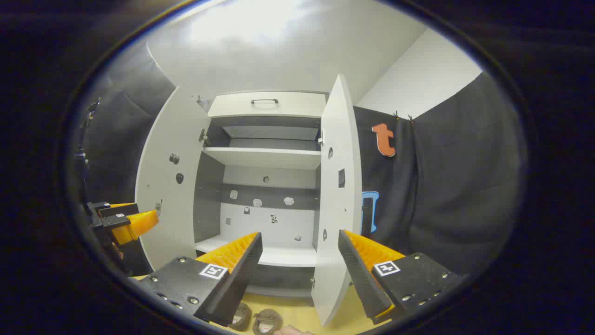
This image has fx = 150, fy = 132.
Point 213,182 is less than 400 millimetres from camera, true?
No.
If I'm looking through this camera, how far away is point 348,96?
285 millimetres.
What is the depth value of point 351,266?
93 millimetres.
